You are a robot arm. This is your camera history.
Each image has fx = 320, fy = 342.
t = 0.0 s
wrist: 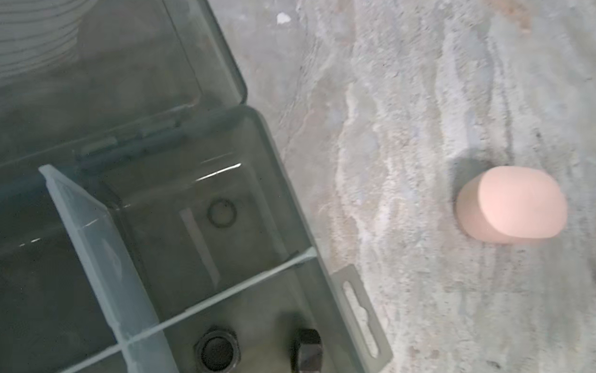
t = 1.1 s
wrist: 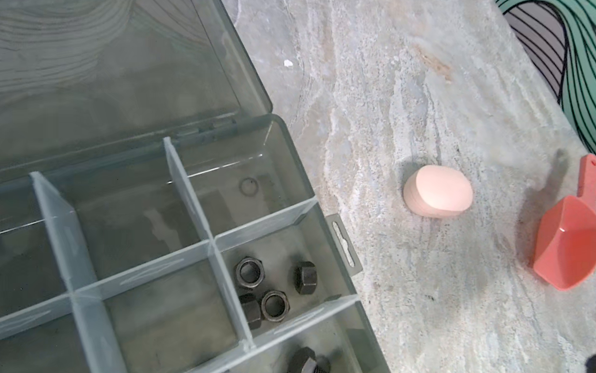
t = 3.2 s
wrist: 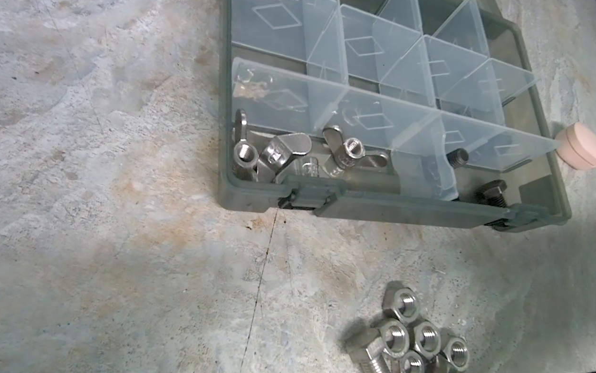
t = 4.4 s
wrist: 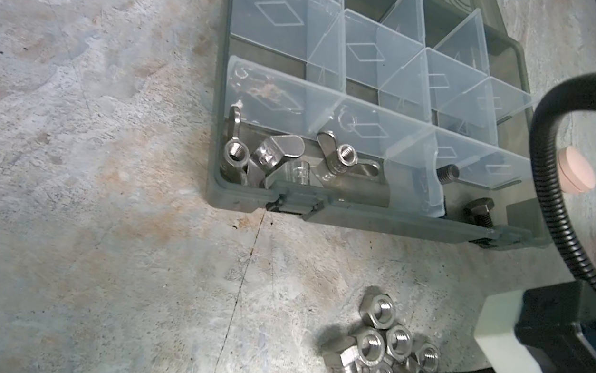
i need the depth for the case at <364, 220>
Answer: The case at <364, 220> has a depth from the camera of 21.8 centimetres.
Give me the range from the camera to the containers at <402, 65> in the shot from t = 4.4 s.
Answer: The scene depth at the containers at <402, 65> in the shot from t = 4.4 s is 27.4 centimetres.
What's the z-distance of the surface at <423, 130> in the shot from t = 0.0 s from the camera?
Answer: The range from the camera to the surface at <423, 130> in the shot from t = 0.0 s is 21.6 centimetres.
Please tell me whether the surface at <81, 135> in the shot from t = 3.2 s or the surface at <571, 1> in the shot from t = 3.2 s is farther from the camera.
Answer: Of the surface at <81, 135> in the shot from t = 3.2 s and the surface at <571, 1> in the shot from t = 3.2 s, the one farther from the camera is the surface at <571, 1> in the shot from t = 3.2 s.
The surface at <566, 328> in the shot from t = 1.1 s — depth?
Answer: The z-distance from the camera to the surface at <566, 328> in the shot from t = 1.1 s is 30.1 centimetres.
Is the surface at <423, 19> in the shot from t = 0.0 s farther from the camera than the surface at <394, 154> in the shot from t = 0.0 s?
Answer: yep
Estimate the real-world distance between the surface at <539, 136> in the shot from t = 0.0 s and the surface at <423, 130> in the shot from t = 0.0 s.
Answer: The surface at <539, 136> in the shot from t = 0.0 s and the surface at <423, 130> in the shot from t = 0.0 s sit about 8.9 centimetres from each other.
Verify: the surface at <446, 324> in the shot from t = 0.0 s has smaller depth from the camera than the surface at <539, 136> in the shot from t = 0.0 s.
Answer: yep
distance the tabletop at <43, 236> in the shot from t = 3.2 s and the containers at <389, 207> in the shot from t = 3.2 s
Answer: In the real scene, the tabletop at <43, 236> in the shot from t = 3.2 s and the containers at <389, 207> in the shot from t = 3.2 s are separated by 20.4 centimetres, point to point.
